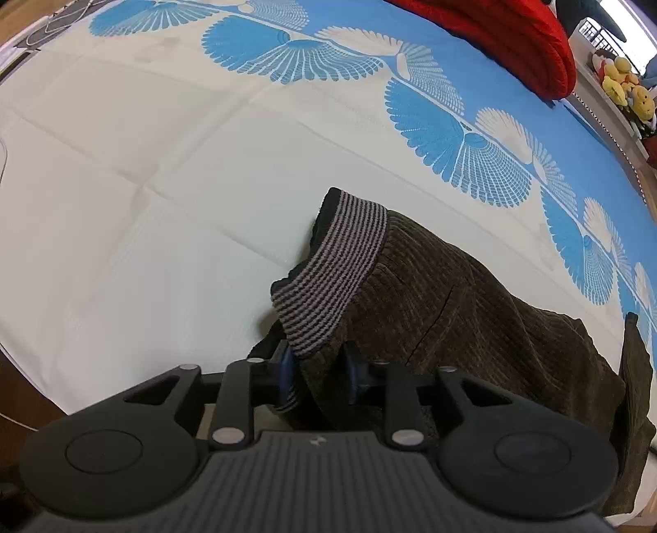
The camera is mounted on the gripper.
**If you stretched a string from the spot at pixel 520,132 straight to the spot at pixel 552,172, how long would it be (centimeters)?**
9.9cm

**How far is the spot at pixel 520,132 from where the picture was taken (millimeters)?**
453mm

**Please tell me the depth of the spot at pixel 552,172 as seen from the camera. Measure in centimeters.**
44.3cm

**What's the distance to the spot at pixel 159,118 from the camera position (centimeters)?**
25.9cm

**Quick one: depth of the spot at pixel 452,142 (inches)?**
14.4in

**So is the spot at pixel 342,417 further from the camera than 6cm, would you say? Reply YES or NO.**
YES

